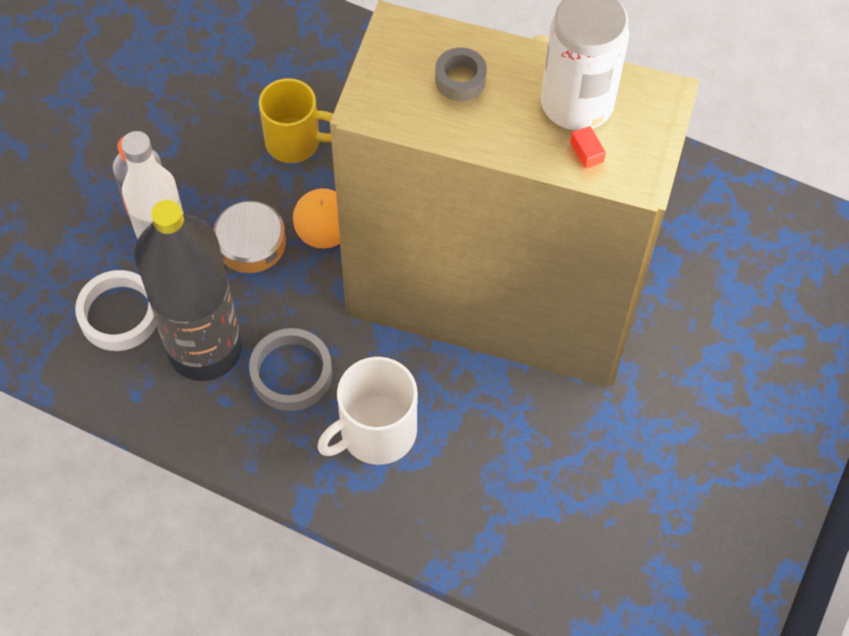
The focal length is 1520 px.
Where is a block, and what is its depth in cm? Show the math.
Location: (588, 147)
Edges: (578, 130), (597, 164)
Size in the image = √((597 - 578)² + (164 - 130)²) = 39 px
Real size ≈ 3.7 cm
Depth = focal length × real size / size in the image = 1520 × 3.7 / 39 = 144.2 cm
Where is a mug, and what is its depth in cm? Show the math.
Location: (289, 109)
Edges: (291, 79), (303, 160)
Size in the image = √((303 - 291)² + (160 - 79)²) = 82 px
Real size ≈ 10.1 cm
Depth = focal length × real size / size in the image = 1520 × 10.1 / 82 = 187.2 cm
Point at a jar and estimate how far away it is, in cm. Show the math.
Location: (584, 62)
Edges: (546, 58), (621, 68)
Size in the image = √((621 - 546)² + (68 - 58)²) = 76 px
Real size ≈ 6.8 cm
Depth = focal length × real size / size in the image = 1520 × 6.8 / 76 = 136.0 cm
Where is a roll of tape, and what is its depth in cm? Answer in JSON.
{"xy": [95, 291], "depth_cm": 179.5}
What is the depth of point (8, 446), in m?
2.58
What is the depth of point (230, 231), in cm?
180.7
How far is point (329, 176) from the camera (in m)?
1.88
